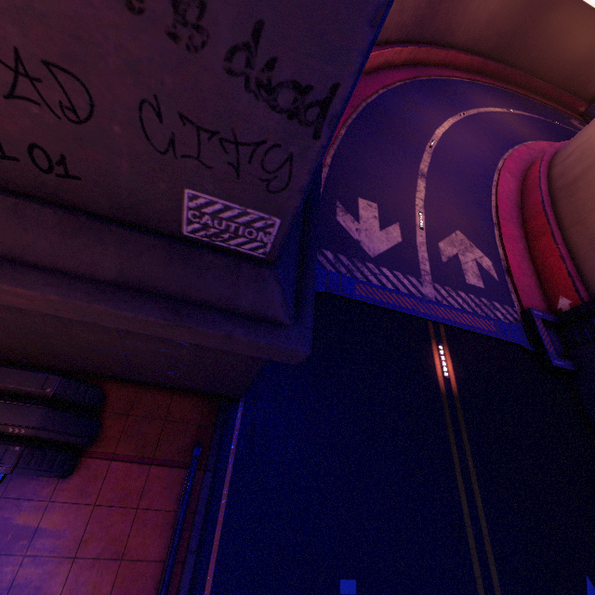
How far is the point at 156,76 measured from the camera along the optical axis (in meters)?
1.93

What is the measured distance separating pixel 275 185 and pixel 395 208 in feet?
40.5

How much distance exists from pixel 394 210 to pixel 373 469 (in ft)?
34.5

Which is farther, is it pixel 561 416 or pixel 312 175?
pixel 561 416

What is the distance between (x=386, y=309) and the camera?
399 inches

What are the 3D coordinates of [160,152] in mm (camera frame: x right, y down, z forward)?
(-1088, -1154, 2359)

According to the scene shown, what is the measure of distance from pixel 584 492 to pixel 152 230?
1344 cm

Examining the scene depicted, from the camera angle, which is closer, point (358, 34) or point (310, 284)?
point (358, 34)

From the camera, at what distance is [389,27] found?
2045 cm

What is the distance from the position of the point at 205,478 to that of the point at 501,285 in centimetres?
1367

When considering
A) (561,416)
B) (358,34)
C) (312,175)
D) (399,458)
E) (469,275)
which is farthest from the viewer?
(469,275)

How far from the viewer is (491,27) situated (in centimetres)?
2875

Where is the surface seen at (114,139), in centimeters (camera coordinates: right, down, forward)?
(-142, -122, 231)

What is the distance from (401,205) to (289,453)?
11.6m

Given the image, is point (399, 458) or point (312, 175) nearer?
point (312, 175)

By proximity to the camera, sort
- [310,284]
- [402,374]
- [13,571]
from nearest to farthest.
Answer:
[310,284], [13,571], [402,374]

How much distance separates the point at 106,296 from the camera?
3.15m

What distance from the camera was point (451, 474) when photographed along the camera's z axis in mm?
7855

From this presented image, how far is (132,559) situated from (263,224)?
606 centimetres

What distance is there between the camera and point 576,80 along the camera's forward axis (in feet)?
119

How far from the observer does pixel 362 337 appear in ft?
30.2

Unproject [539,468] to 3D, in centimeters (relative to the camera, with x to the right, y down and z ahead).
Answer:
(722, 509, 888)

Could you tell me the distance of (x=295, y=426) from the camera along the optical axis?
23.6 ft
